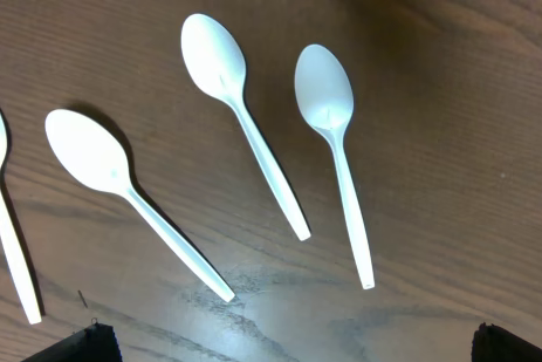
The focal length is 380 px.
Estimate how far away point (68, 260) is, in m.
0.264
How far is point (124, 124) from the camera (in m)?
0.258
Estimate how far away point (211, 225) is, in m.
0.262
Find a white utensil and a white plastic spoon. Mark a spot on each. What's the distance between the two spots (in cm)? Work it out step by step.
White utensil: pixel (213, 57), depth ~ 25.1 cm
White plastic spoon: pixel (323, 83), depth ~ 25.4 cm
Offset across the image ~ 7.5 cm
Depth offset = 25.4 - 25.1 = 0.3 cm
Distance = sqrt(offset across the image**2 + depth offset**2) = sqrt(7.5**2 + 0.3**2) = 7.5 cm
